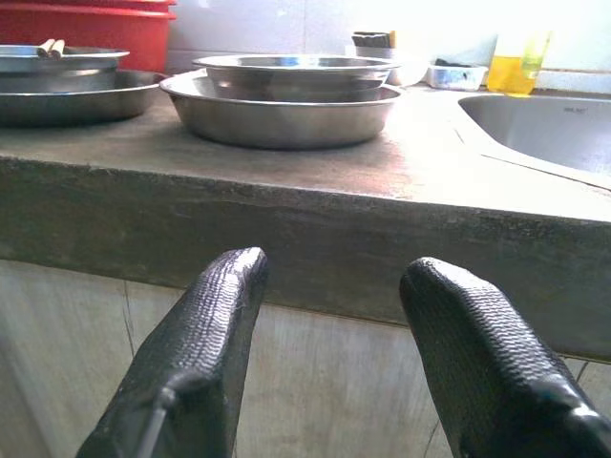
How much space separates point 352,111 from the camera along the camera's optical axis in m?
0.253

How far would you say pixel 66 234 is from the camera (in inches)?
9.70

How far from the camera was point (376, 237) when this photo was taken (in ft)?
0.663

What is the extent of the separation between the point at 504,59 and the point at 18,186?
65.2 centimetres

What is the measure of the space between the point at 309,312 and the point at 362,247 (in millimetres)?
75

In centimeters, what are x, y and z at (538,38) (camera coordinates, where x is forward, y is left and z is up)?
(57.2, -34.0, 27.6)

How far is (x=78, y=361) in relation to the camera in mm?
343

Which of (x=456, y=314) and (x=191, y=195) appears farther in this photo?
(x=191, y=195)

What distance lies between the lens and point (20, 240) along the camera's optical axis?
257 millimetres

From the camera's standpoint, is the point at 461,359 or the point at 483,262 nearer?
the point at 461,359

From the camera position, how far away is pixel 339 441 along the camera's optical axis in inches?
12.50

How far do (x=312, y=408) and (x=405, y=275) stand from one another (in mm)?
241

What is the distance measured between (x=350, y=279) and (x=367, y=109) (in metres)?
0.116

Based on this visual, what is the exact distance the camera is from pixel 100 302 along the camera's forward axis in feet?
0.986

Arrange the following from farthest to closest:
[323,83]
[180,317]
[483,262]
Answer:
1. [323,83]
2. [483,262]
3. [180,317]

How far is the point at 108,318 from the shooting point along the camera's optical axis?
12.09 inches

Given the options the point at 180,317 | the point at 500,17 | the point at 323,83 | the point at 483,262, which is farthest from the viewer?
the point at 500,17

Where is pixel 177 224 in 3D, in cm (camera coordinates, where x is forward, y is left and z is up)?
(22.5, 7.7, 0.0)

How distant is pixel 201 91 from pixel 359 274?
20.5cm

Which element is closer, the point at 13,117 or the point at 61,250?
the point at 61,250

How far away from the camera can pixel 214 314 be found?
2.64 inches

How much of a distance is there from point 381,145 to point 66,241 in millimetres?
225

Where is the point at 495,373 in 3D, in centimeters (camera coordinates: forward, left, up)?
(6.2, -3.0, -2.4)
